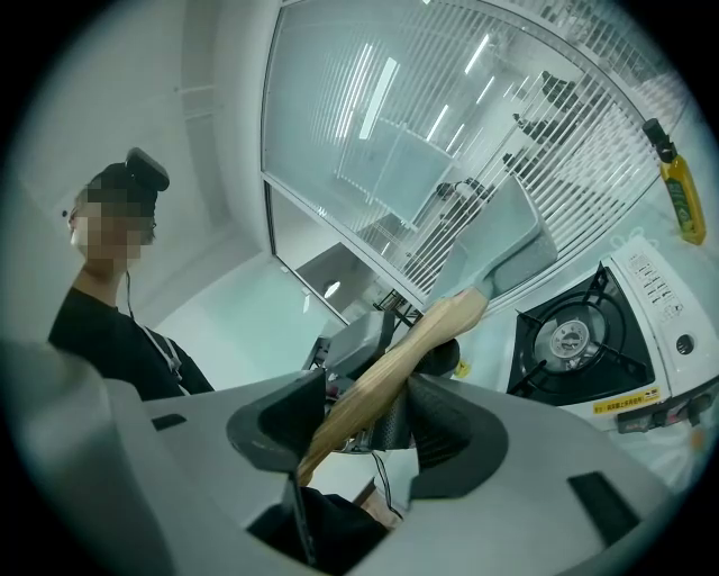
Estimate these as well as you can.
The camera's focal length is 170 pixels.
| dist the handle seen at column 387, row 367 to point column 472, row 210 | 24.0 inches |
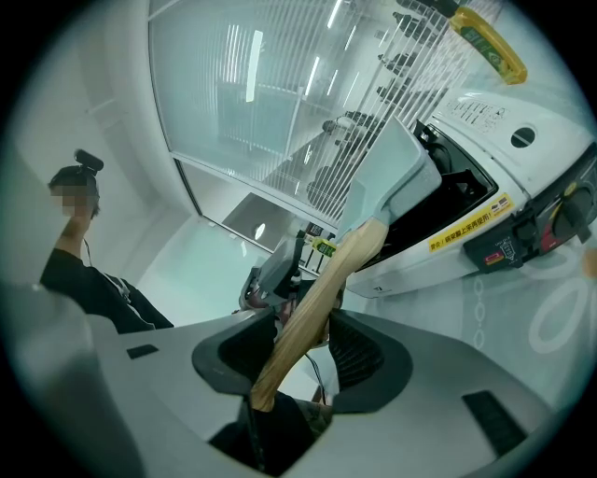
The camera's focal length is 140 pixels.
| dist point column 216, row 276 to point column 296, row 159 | 56.5 inches |
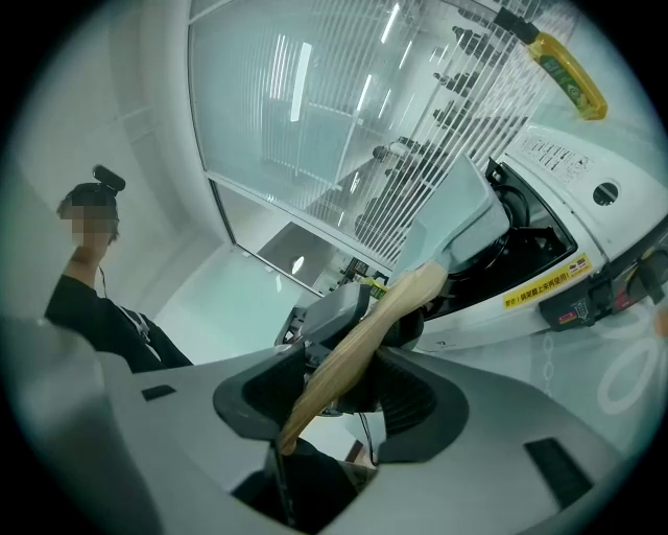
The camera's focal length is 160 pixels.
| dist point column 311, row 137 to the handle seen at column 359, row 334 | 28.7 inches |
